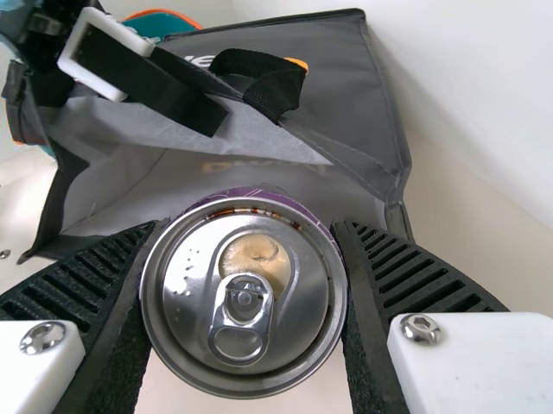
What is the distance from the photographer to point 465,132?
0.406 meters

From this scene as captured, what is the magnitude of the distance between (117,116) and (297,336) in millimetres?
203

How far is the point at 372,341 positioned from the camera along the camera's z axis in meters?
0.069

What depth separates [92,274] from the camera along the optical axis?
87 millimetres

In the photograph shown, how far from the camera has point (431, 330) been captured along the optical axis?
0.063m

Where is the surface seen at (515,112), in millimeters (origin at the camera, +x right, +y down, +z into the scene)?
(239, -95, 337)

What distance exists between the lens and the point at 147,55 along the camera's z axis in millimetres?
191

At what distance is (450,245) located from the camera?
37.6 cm

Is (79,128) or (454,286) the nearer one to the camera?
(454,286)

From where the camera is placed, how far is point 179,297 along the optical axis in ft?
0.300

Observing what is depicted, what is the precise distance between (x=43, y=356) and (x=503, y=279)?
0.401 meters

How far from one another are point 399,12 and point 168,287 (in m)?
0.430

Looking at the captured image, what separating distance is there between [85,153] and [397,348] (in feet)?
0.796

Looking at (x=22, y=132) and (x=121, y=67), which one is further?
(x=22, y=132)

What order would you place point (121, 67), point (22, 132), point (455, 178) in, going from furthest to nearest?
point (455, 178) → point (22, 132) → point (121, 67)

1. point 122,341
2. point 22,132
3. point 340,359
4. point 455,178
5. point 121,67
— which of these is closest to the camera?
point 122,341

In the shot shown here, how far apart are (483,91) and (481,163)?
91 millimetres

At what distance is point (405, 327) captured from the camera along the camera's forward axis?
64mm

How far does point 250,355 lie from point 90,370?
0.038 metres

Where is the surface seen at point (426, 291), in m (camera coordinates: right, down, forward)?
(0.035, 0.020, 0.079)

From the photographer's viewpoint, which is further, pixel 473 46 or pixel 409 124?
pixel 409 124

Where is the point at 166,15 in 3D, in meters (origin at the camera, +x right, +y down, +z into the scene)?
(-0.234, -0.405, 0.710)

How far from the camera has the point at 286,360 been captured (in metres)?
0.092
